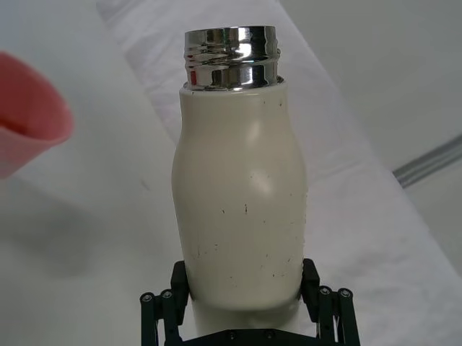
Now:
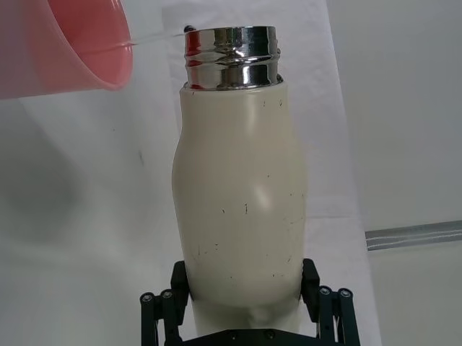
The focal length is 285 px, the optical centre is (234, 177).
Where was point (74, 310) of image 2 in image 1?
[119, 320]
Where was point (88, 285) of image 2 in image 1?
[126, 299]
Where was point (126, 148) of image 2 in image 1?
[127, 182]
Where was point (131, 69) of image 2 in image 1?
[70, 123]
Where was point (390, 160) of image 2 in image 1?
[393, 89]
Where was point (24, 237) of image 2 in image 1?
[56, 276]
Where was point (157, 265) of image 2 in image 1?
hidden
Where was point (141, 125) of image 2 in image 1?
[136, 159]
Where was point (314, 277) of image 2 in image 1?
on the gripper
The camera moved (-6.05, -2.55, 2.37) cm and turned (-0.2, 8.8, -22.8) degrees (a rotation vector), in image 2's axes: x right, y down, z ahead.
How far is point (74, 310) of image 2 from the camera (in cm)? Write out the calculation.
In image 1: (119, 320)
Lens distortion: small
With the camera's turn undone = (119, 320) rotated by (0.2, -8.8, 22.8) degrees = (13, 262)
Parallax in x = 13 - 74 = -61 px
Pixels from centre = 13 - 234 = -221 px
Depth = (focal length · move right - pixels from centre · move ahead) / parallax = (285 · (-6.05) - (-221) · 2.37) / (-61) = (-1724.25 - (-523.77)) / (-61) = -1200.48 / (-61) = 19.7 cm
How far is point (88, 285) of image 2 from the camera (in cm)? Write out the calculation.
In image 1: (126, 299)
Lens distortion: small
With the camera's turn undone = (126, 299) rotated by (0.2, -8.8, 22.8) degrees = (30, 244)
Parallax in x = 30 - 88 = -58 px
Pixels from centre = 30 - 234 = -204 px
Depth = (focal length · move right - pixels from centre · move ahead) / parallax = (285 · (-6.05) - (-204) · 2.37) / (-58) = (-1724.25 - (-483.48)) / (-58) = -1240.77 / (-58) = 21.4 cm
